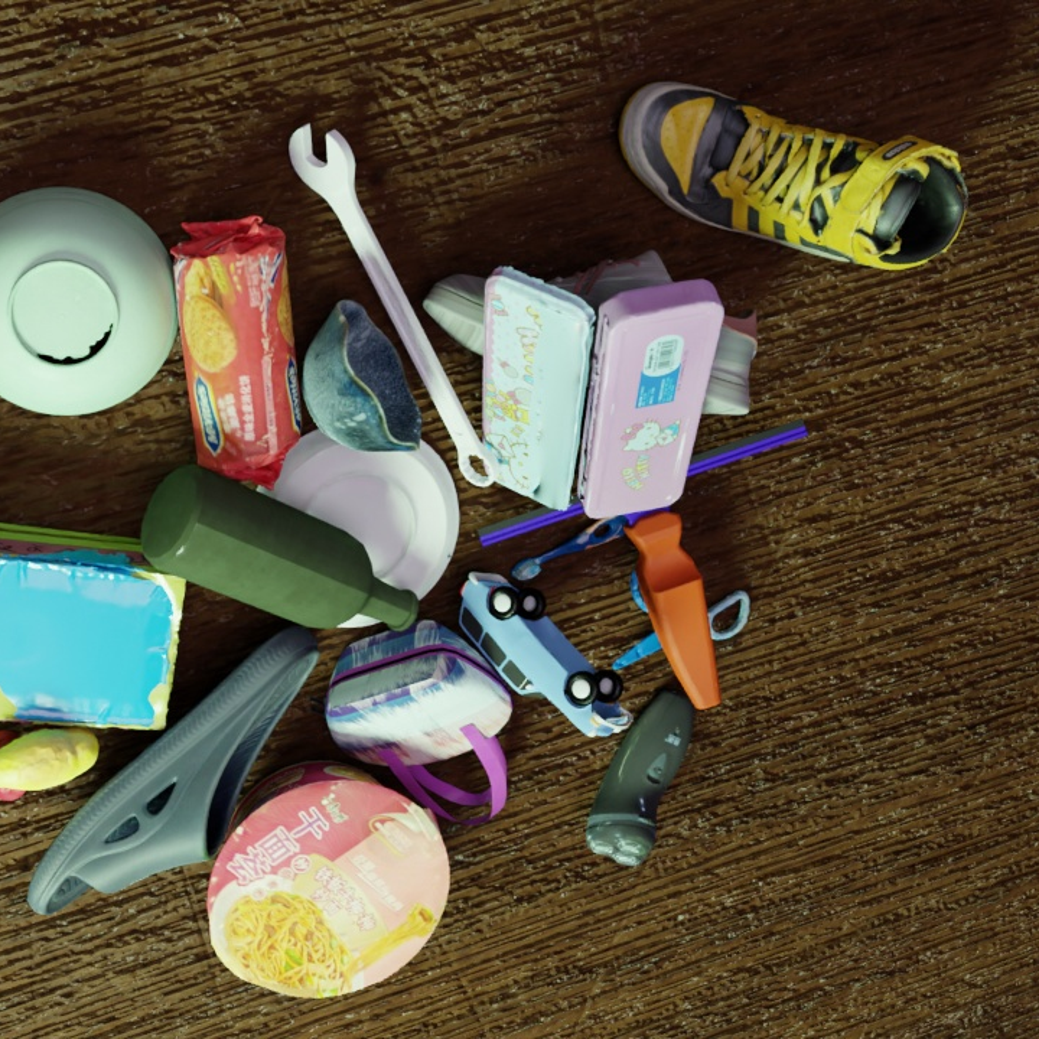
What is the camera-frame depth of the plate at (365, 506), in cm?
95.5
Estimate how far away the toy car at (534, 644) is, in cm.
94.7
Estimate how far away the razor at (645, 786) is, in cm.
103.6
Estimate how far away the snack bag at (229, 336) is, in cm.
87.3
